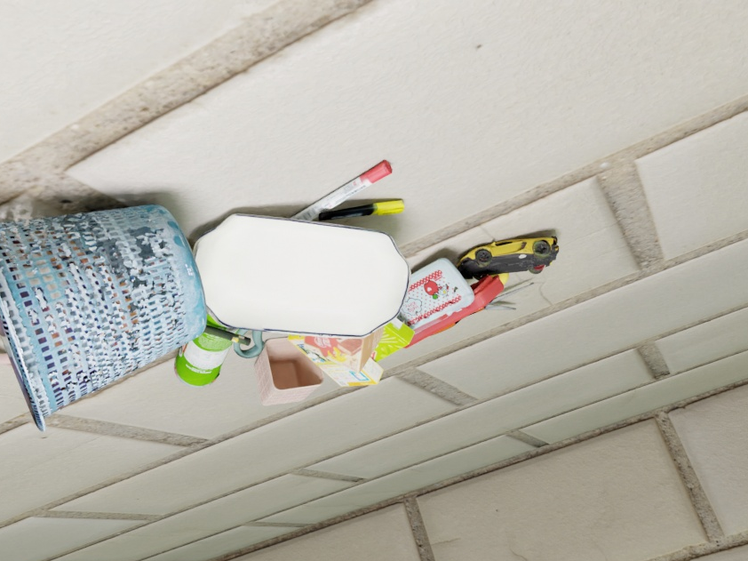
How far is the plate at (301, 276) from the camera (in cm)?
99.2
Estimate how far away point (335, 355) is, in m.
1.278
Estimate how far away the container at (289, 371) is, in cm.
137.0
